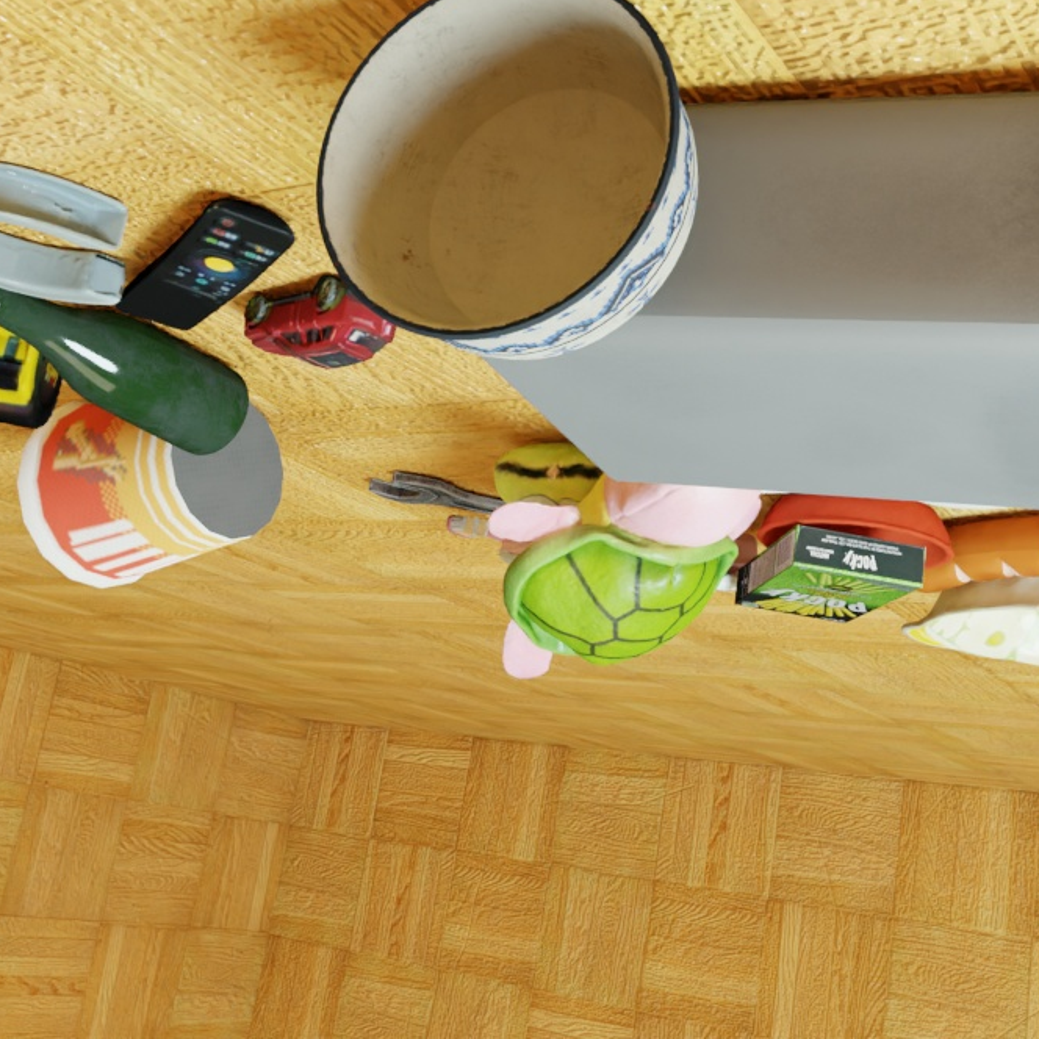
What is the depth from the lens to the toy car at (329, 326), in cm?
71.0
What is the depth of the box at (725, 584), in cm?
98.2
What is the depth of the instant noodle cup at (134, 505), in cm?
91.6
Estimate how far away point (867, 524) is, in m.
0.887
